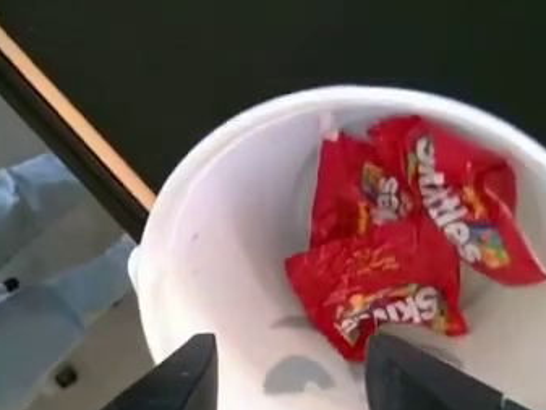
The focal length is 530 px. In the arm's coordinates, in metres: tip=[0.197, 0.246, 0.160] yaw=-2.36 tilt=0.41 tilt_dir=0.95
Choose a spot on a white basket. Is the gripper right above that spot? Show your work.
White basket: at (206, 230)
Going straight down, the gripper lands at: (401, 186)
Gap right in the image ≈ -0.064 m
Gap up in the image ≈ -0.011 m
Image right, in the arm's axes = (cos(yaw), sin(yaw)) = (cos(-2.36), sin(-2.36)) = (-0.710, -0.704)
Image up, in the arm's axes = (-sin(yaw), cos(yaw)) = (0.704, -0.710)
Move = gap right · image right + gap up · image up = -0.064 · (-0.710, -0.704) + (-0.011) · (0.704, -0.710) = (0.038, 0.053) m
New position = tip + move = (0.197, 0.246) + (0.038, 0.053) = (0.235, 0.299) m
Distance to move = √(0.038² + 0.053²) = 0.065 m
Lined up (within 0.02 m)? 0.065 ≥ 0.02, so no
